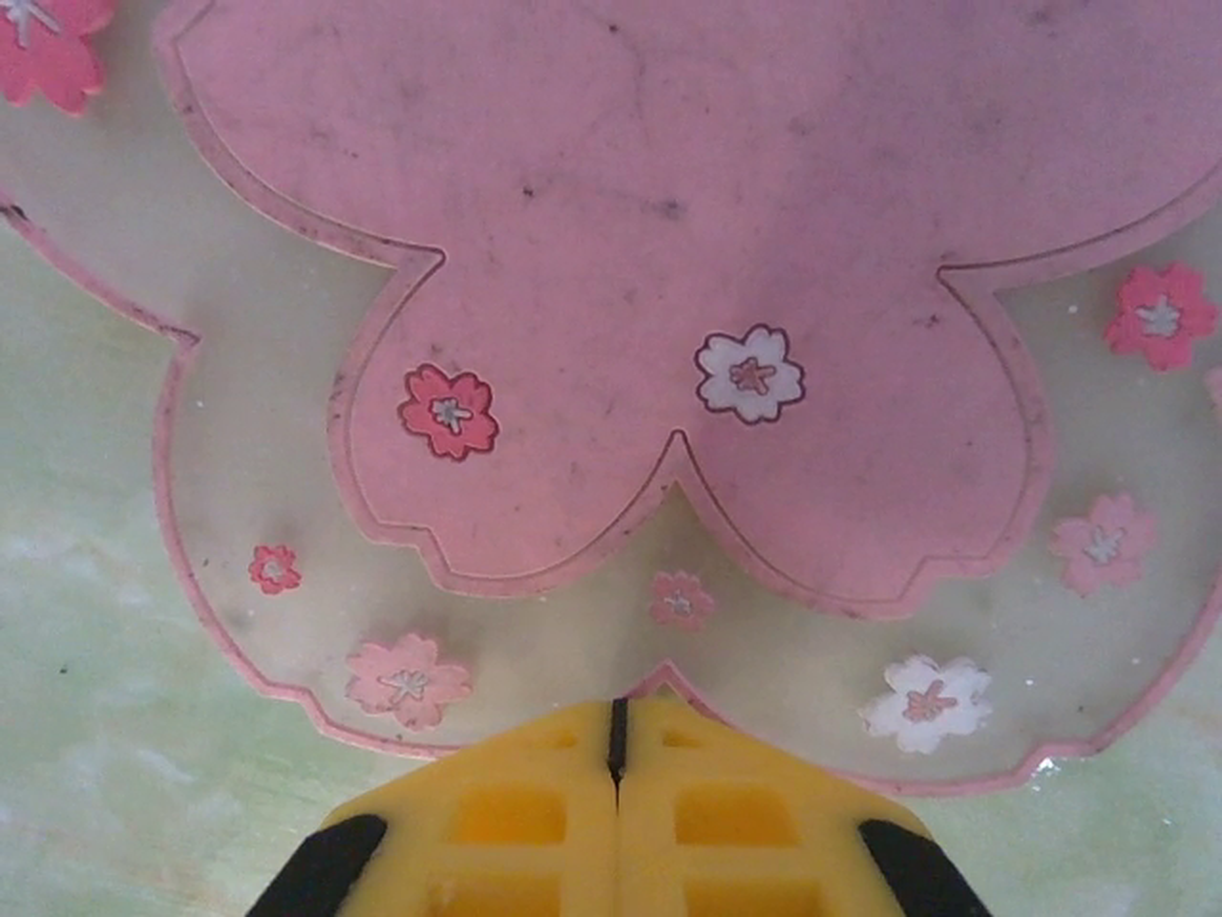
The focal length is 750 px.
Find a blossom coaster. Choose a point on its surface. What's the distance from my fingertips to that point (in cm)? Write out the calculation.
Where the fingertips would meet: at (619, 692), depth ≈ 9.5 cm
Blossom coaster: at (659, 377), depth ≈ 7.7 cm
Forward = object depth − fingertip depth = 7.7 − 9.5 = -1.8 cm
Right of the fingertips ≈ 0.4 cm
Down from the fingertips ≈ -3.8 cm
Straight-line distance = √(forward² + right² + down²) = √((-1.8)² + 0.4² + (-3.8)²) = 4.2 cm
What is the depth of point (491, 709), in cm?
9.6
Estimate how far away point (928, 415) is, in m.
0.076
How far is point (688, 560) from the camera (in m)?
0.085
